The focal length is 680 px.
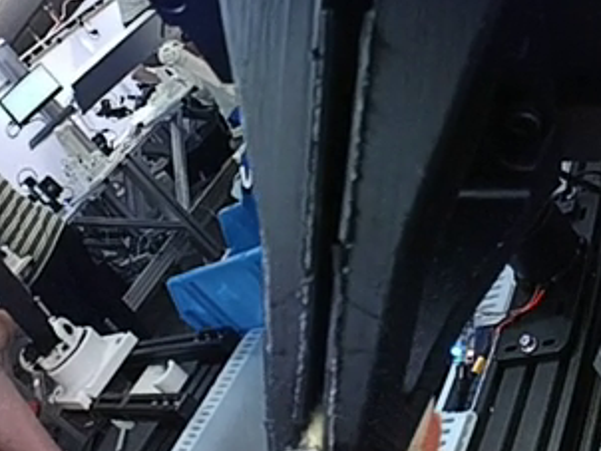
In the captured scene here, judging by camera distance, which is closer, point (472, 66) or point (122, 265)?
point (472, 66)

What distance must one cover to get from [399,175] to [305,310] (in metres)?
0.021

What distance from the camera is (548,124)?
11.5cm

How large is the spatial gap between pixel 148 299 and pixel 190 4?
3642 mm

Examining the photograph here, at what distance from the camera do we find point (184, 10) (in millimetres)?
123

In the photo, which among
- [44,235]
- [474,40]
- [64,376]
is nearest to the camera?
[474,40]

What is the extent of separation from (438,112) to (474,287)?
42 mm

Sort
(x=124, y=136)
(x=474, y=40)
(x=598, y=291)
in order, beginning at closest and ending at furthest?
(x=474, y=40)
(x=598, y=291)
(x=124, y=136)

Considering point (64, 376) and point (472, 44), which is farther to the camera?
point (64, 376)

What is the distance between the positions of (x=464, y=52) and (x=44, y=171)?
3701 mm

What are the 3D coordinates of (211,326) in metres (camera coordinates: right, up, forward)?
(-0.121, -0.139, 0.925)

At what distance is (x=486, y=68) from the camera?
8.4 cm

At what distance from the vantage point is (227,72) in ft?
0.485

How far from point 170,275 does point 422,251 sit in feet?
12.324

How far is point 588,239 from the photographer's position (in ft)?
1.780

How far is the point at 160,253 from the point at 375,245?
3831 millimetres

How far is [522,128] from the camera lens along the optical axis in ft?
0.375

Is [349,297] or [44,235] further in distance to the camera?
[44,235]

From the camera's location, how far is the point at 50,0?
4985 mm

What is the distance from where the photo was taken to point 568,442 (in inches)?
16.64

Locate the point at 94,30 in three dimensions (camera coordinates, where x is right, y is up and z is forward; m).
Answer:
(-1.331, 1.212, 4.099)

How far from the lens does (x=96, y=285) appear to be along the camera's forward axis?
9.527 ft

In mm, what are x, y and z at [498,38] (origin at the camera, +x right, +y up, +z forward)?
(26, 24, 83)
